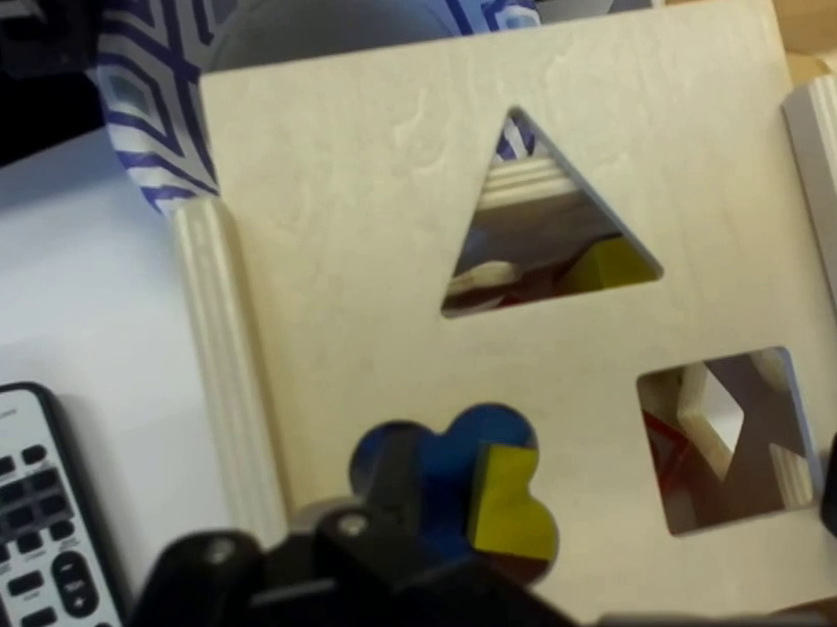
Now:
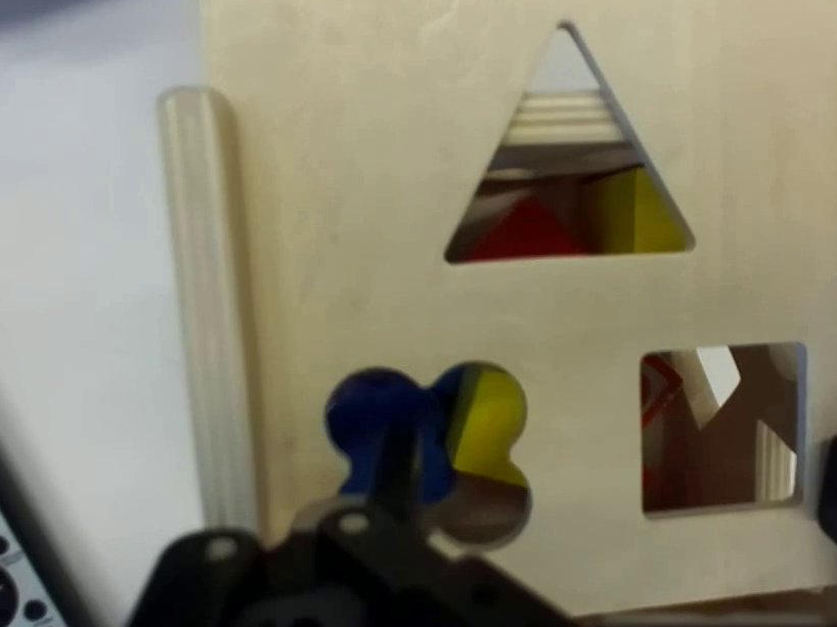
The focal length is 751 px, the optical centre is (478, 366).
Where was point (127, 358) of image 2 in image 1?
hidden
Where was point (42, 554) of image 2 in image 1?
out of view
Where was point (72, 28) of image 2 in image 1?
hidden
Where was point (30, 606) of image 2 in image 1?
out of view
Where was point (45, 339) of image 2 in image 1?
[171, 432]
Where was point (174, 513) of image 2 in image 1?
hidden
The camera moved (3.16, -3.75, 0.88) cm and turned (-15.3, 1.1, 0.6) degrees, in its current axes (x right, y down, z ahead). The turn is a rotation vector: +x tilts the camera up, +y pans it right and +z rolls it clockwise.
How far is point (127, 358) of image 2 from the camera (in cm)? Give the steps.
Same point in image 1: hidden, so can't triangulate
Depth ≈ 25.9 cm
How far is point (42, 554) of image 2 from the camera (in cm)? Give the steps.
Same point in image 1: out of view, so can't triangulate
Depth ≈ 25.5 cm
